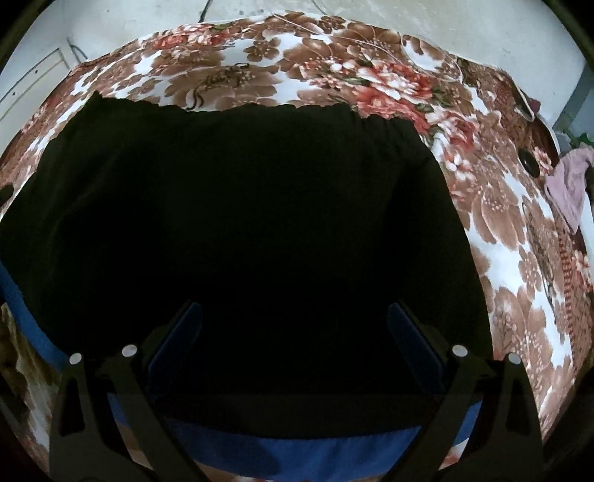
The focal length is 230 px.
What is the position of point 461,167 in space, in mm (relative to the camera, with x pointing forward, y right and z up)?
(263, 245, 109)

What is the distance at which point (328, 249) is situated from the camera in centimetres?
15.8

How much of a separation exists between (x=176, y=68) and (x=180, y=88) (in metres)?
0.135

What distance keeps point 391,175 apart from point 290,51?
1.331 feet

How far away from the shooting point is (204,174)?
160mm

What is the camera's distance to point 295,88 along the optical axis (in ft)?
1.017

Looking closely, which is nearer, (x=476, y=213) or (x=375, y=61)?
(x=476, y=213)

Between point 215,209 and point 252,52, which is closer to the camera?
point 215,209

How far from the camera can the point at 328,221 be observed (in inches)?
6.28

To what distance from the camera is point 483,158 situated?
11.34 inches

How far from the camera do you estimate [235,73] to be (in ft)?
1.093

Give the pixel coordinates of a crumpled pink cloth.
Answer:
[568,185]

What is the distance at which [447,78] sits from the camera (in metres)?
0.373

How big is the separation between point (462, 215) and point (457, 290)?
148mm

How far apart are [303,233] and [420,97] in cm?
42.2

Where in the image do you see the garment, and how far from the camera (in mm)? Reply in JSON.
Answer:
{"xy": [241, 208], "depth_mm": 157}

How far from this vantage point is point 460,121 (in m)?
0.322

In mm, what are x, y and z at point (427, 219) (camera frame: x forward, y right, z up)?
(149, 96, 15)

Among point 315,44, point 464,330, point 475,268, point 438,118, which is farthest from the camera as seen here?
point 315,44
